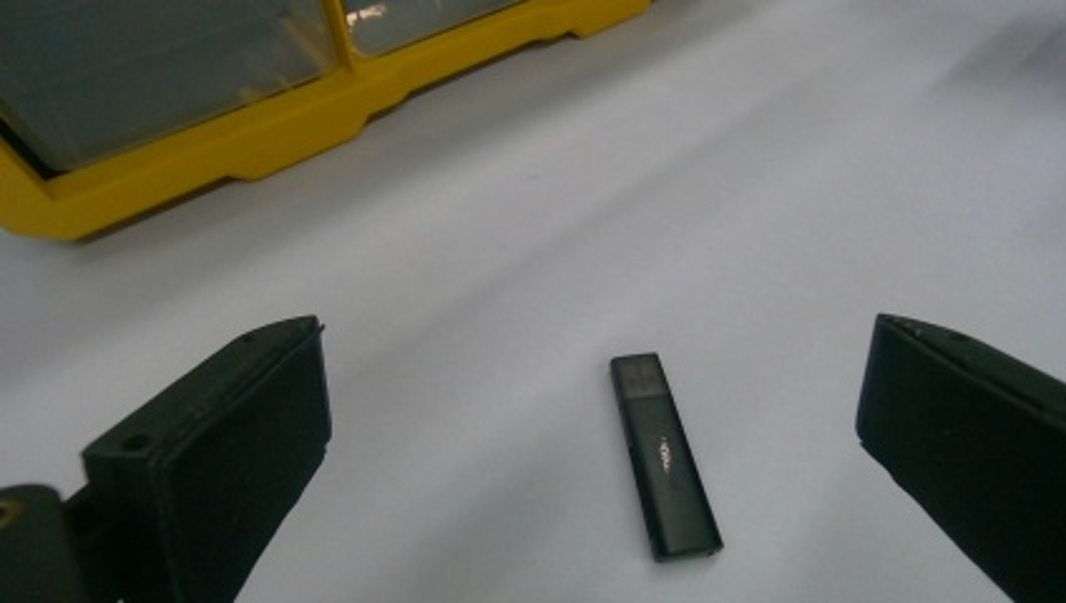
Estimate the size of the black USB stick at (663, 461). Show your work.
Real size ≈ 5.9 cm
Edges: (634, 358), (690, 556)
Size in pixels = √((690 - 634)² + (556 - 358)²) = 206 px
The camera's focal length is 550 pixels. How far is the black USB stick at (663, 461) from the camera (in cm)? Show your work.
Distance = focal length × real size / size in pixels = 550 × 5.9 / 206 = 15.8 cm
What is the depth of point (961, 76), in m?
0.29
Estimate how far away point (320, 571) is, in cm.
14.3
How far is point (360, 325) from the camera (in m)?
0.19
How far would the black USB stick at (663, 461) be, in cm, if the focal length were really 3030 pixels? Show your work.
Distance = focal length × real size / size in pixels = 3030 × 5.9 / 206 = 86.8 cm
